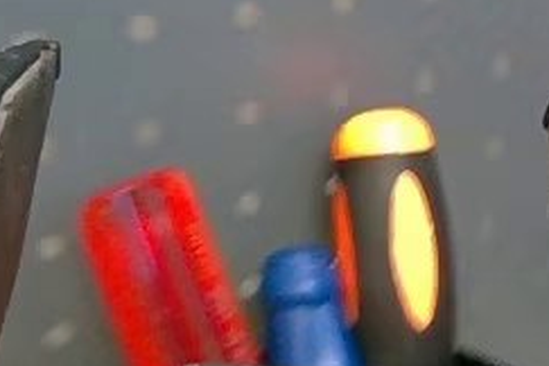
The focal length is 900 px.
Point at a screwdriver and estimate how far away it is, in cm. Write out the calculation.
Position in the image: (389, 220)
Edges: (344, 297), (453, 283)
Size in pixels = √((453 − 344)² + (297 − 283)²) = 110 px
True size ≈ 2.4 cm
Distance from the camera = focal length × true size / size in pixels = 900 × 2.4 / 110 = 19.6 cm
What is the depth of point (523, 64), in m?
0.24
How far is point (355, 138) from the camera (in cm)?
20.2
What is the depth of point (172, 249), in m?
0.20
